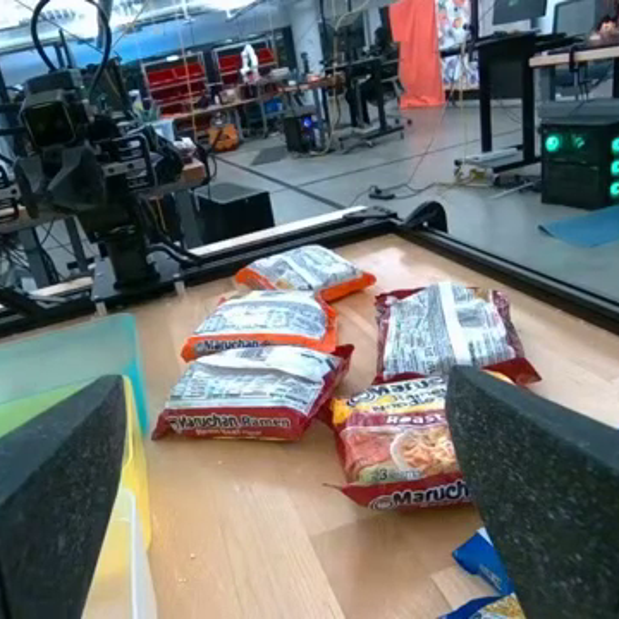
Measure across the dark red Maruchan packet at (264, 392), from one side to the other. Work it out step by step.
Real size ≈ 12.2 cm
Edges: (171, 392), (330, 392)
Size in pixels = 330 - 171 = 159 px
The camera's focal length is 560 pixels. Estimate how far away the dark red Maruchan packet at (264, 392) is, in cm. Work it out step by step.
Depth = focal length · real size / size in pixels = 560 · 12.2 / 159 = 43.0 cm
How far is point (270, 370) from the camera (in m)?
0.423
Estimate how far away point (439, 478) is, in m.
0.290
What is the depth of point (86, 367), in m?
0.518
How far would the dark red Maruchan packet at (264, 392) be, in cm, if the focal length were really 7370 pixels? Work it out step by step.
Depth = focal length · real size / size in pixels = 7370 · 12.2 / 159 = 565.5 cm
